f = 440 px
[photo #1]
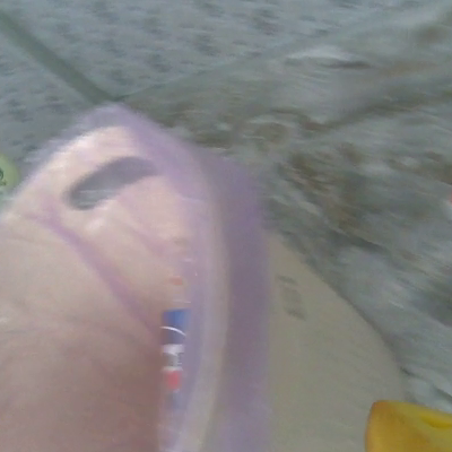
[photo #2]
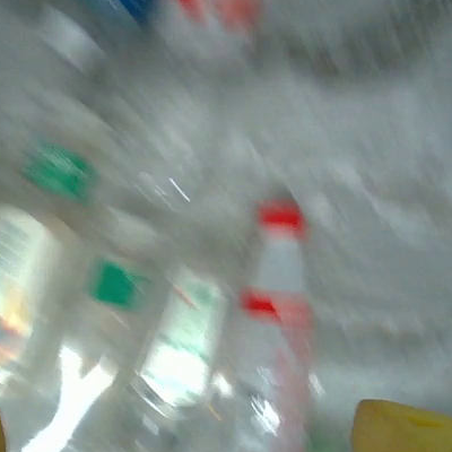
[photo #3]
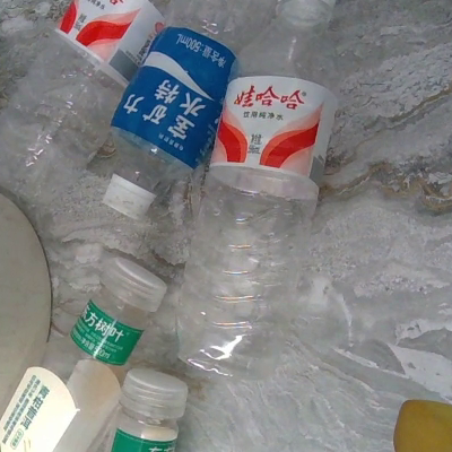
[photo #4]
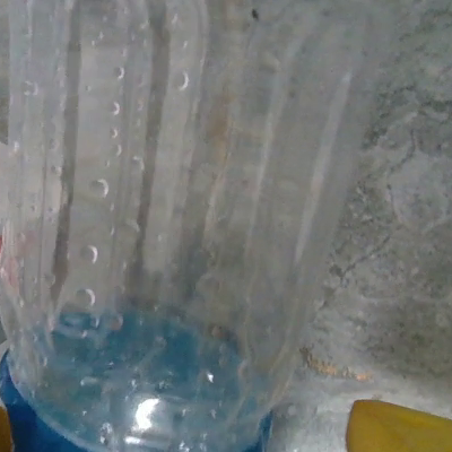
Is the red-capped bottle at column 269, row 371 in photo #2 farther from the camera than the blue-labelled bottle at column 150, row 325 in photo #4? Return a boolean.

True

